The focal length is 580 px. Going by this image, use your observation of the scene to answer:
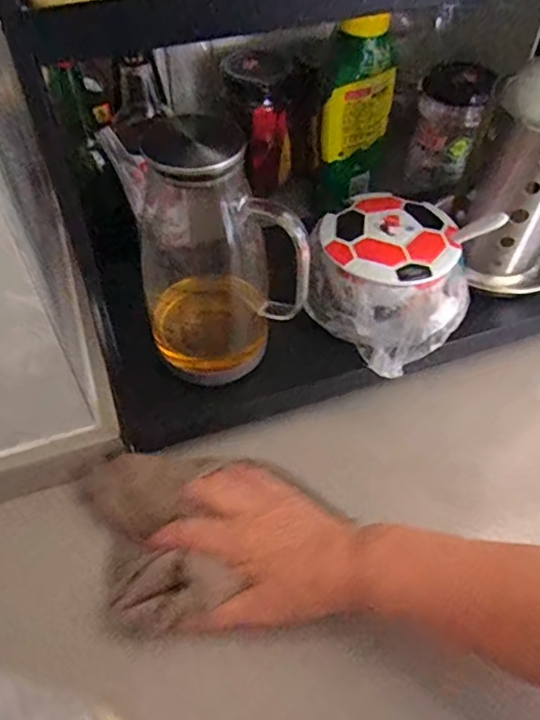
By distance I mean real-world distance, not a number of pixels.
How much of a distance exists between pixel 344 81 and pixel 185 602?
1.793 feet

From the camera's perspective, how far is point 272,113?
690 millimetres

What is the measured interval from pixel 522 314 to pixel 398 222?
0.19 meters

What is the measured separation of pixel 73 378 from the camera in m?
0.44

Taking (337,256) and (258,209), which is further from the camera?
(337,256)

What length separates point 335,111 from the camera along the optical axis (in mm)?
633

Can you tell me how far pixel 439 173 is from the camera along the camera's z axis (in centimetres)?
72.3

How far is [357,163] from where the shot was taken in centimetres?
71.5

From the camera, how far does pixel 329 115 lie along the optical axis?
64.0cm

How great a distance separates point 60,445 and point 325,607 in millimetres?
244

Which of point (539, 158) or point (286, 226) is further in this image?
point (539, 158)

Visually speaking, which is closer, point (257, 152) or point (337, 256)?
point (337, 256)

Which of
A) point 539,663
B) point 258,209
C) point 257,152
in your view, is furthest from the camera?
point 257,152

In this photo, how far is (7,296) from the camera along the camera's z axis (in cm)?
36.2

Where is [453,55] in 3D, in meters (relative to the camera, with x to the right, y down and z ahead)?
(0.215, -0.358, 0.681)

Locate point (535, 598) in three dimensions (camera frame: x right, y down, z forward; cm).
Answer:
(15.4, 13.9, 33.8)

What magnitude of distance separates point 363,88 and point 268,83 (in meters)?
0.11

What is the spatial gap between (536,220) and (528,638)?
36.1cm

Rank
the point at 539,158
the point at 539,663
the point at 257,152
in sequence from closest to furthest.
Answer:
the point at 539,663, the point at 539,158, the point at 257,152

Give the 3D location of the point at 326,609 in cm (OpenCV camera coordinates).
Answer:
(3.9, 17.4, 40.6)

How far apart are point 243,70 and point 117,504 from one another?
49.4 centimetres

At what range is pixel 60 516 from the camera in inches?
19.30

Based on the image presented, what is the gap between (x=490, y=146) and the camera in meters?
0.49
